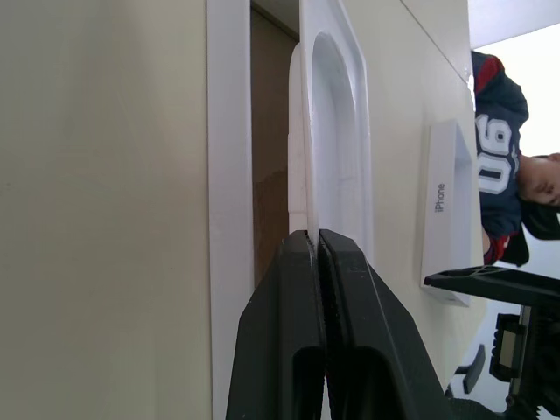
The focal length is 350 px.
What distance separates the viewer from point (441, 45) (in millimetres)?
449

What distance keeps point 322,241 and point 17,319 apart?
7.9cm

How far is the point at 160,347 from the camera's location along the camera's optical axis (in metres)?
0.113

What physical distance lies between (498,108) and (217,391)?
1.077m

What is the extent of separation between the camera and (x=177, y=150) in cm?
12.2

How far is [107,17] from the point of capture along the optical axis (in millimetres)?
105

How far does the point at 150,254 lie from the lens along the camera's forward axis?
4.41 inches

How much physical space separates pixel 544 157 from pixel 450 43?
74.4cm

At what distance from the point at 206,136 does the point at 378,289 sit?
3.58 inches

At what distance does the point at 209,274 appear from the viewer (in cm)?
13.1

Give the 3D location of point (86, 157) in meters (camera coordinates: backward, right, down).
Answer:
(-0.098, -0.056, -0.016)

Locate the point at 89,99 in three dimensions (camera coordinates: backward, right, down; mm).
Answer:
(-100, -56, -33)

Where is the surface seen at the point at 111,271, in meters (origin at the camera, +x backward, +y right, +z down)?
(-0.102, -0.050, 0.018)

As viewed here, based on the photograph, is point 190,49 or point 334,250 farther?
point 190,49

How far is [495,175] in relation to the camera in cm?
94.2

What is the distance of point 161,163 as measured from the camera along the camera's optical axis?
11.7 centimetres

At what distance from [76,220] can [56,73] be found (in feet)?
0.134

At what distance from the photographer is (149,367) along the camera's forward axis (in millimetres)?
110

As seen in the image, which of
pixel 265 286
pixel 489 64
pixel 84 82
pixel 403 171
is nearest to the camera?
pixel 265 286

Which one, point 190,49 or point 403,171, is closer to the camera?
point 190,49

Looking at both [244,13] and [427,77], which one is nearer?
[244,13]

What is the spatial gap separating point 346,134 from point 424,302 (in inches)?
9.22

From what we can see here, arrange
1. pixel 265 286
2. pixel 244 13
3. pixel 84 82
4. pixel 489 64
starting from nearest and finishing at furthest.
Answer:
pixel 265 286
pixel 84 82
pixel 244 13
pixel 489 64
